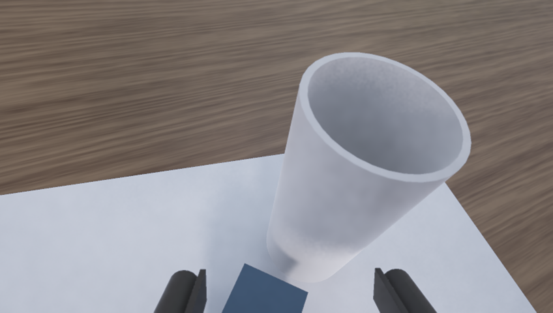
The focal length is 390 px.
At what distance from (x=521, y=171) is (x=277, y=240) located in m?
0.224

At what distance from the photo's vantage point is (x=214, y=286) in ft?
0.646

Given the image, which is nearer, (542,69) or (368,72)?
(368,72)

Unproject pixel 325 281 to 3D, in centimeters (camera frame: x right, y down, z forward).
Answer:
(2.7, 6.8, 21.2)

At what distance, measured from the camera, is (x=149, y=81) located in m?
0.279

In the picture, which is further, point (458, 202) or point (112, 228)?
point (458, 202)

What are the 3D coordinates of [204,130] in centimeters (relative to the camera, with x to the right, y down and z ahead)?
(-4.9, -1.7, 26.1)

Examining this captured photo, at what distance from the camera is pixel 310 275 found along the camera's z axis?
0.199 m

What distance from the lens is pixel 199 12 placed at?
34.7 cm

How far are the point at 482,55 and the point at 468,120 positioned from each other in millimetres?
123

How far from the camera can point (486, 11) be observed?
0.484 metres

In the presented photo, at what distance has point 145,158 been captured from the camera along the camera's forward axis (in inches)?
9.34

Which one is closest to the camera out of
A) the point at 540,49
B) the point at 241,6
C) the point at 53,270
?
the point at 53,270

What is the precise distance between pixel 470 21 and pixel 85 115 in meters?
0.428

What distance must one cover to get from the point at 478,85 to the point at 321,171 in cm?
30.6

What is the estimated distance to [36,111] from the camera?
0.242m

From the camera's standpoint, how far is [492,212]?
10.68 inches
